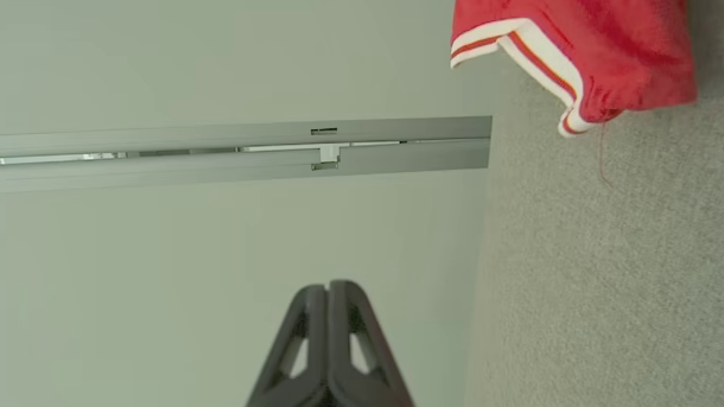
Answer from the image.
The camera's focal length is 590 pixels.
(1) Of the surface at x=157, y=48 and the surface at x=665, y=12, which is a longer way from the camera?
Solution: The surface at x=157, y=48, I'd say.
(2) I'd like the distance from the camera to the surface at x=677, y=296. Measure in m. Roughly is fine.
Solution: 0.19 metres from the camera.
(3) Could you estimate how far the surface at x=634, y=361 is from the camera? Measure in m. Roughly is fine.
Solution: The camera is 0.21 metres from the surface at x=634, y=361.
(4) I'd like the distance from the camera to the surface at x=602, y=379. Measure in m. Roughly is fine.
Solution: Approximately 0.23 metres.
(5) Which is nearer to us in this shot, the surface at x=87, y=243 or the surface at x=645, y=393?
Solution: The surface at x=645, y=393 sits closer.
